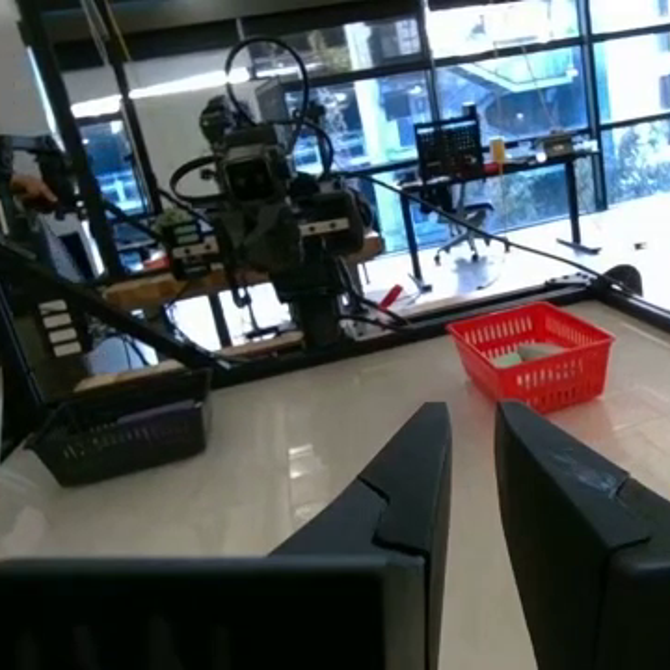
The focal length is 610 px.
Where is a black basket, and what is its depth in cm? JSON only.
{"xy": [129, 427], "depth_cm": 53.8}
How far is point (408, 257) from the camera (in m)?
4.278
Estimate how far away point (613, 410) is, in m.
0.509
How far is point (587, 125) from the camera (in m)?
4.462
